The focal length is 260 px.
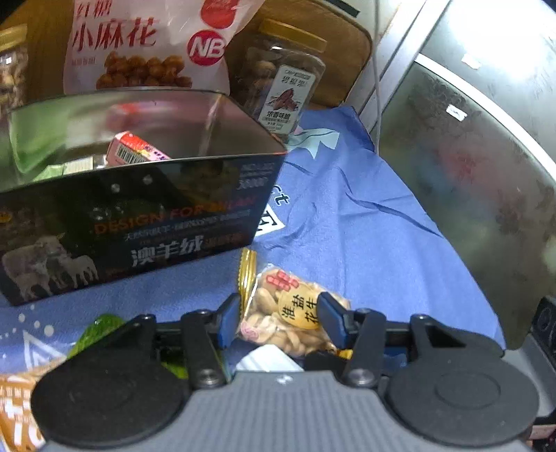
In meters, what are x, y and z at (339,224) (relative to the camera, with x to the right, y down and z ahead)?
(0.052, -0.014, 0.242)

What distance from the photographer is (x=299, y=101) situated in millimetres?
312

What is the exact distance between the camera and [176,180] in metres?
0.117

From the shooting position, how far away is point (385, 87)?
45.0 cm

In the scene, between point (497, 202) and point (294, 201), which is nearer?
point (294, 201)

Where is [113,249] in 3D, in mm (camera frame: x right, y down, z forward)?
(-94, 6, 120)

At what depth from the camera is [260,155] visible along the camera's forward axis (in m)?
0.140

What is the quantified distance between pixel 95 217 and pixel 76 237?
0.054ft

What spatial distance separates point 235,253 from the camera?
0.190m

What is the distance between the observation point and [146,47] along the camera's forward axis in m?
0.173

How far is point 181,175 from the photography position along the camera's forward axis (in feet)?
0.383

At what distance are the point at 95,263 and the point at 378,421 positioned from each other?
0.492 ft

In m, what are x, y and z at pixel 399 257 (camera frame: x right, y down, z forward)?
(0.130, 0.021, 0.272)

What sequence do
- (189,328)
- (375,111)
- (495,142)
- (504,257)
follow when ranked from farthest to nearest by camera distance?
(375,111)
(504,257)
(495,142)
(189,328)

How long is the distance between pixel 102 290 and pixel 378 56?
1.995 feet

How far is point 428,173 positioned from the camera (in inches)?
17.73

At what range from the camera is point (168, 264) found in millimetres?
161

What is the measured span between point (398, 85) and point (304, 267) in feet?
1.537

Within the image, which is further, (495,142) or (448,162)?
(448,162)

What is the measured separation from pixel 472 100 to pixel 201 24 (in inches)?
18.08

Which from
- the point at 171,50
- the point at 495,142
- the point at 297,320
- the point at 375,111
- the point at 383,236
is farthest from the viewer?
the point at 375,111

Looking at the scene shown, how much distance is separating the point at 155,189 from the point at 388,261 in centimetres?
23.3

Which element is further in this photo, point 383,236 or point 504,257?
point 504,257
